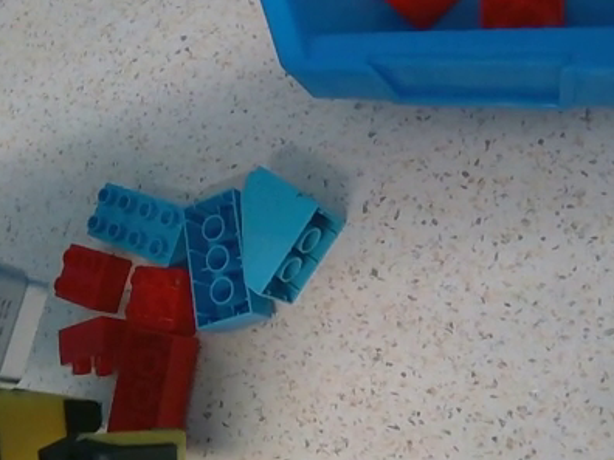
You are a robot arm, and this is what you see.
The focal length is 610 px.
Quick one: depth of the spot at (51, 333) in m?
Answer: 0.359
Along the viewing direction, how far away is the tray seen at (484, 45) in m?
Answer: 0.219
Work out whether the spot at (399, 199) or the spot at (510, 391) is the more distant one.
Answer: spot at (399, 199)
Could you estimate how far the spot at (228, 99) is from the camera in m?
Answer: 0.340
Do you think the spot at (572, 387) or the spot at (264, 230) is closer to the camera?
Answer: spot at (572, 387)
